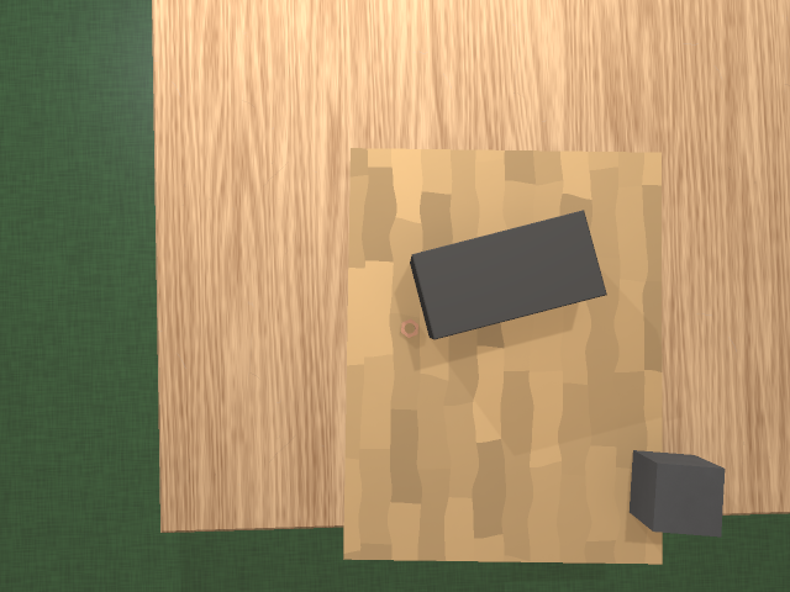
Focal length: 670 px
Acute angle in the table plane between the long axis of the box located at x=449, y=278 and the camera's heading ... 76°
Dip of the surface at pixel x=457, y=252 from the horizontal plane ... 0°
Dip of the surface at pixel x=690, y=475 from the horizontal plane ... 0°
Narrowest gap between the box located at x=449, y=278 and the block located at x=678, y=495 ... 123 mm
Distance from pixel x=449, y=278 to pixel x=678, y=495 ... 221 mm
